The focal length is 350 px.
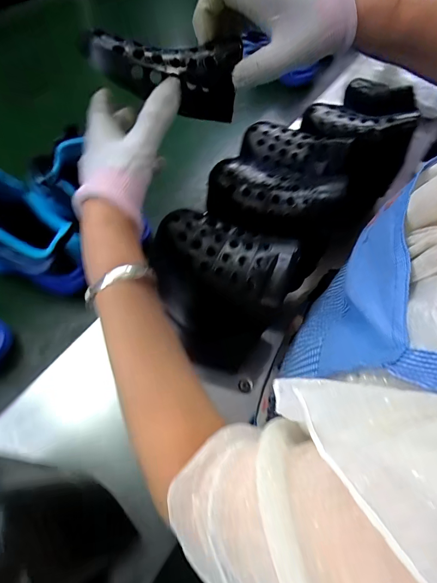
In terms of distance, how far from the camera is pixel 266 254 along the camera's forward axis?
326 mm

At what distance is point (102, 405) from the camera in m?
0.45

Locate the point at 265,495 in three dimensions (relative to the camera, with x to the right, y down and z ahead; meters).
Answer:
(0.021, 0.092, 0.157)

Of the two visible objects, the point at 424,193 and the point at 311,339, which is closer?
the point at 424,193

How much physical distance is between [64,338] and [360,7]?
47.1cm

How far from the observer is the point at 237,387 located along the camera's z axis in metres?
0.44

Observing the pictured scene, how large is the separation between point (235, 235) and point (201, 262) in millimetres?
47

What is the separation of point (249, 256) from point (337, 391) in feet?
0.67

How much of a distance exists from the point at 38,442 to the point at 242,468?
1.038 feet

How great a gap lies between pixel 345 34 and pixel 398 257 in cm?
21.3

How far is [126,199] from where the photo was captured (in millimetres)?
262

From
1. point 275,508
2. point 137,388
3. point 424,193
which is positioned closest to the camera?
point 275,508

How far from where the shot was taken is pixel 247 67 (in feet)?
0.96

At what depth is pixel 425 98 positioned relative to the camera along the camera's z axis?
67.9cm

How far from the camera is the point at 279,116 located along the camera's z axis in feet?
2.24

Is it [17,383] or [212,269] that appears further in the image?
[17,383]

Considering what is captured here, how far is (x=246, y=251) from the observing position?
1.092 feet

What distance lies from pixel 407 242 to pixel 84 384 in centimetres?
40.1

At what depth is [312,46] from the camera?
289 mm

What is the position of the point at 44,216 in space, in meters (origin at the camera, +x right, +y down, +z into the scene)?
(-0.232, -0.101, 0.463)

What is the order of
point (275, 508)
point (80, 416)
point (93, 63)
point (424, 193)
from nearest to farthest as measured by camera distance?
point (275, 508) → point (424, 193) → point (93, 63) → point (80, 416)

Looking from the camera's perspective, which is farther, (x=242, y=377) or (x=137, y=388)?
(x=242, y=377)

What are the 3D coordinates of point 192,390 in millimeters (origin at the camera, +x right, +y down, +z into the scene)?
(-19, 72, 250)
